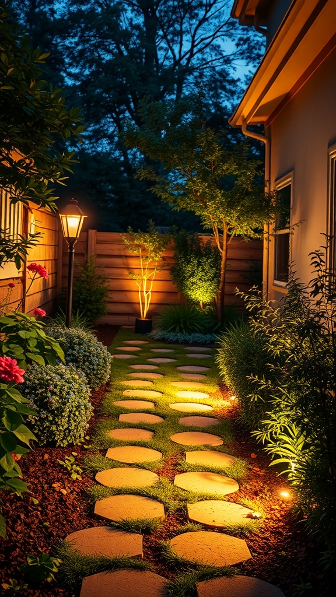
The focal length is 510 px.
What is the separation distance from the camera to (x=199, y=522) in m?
2.49

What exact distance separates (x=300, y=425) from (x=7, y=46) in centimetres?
217

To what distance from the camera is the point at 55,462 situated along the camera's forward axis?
3041 mm

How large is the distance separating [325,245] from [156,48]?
14.3 meters

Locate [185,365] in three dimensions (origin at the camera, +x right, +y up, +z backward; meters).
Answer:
(0.22, -0.84, -6.47)

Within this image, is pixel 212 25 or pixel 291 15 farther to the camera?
pixel 212 25

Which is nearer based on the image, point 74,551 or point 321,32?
point 74,551

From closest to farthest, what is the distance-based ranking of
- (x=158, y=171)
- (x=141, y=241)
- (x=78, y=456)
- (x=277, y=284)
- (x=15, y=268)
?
(x=78, y=456), (x=15, y=268), (x=277, y=284), (x=141, y=241), (x=158, y=171)

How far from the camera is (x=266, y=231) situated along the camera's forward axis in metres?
7.29

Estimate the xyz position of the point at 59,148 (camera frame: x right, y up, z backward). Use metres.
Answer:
(-3.21, 4.41, -15.17)

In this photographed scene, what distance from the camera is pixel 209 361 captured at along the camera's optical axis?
6.79 metres

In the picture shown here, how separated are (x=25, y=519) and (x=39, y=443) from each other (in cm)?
90

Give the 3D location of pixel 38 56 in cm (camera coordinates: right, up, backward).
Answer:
(-56, 105, -223)

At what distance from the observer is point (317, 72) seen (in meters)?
4.45

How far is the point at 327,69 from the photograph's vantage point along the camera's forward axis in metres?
4.15

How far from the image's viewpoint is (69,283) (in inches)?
211

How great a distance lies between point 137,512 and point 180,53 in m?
16.8

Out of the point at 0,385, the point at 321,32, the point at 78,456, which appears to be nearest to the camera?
the point at 0,385

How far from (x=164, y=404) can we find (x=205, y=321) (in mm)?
4128

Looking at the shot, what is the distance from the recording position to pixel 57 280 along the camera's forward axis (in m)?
8.75

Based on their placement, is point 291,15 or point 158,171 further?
point 158,171

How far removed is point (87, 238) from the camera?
930 cm

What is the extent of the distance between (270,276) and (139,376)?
235cm
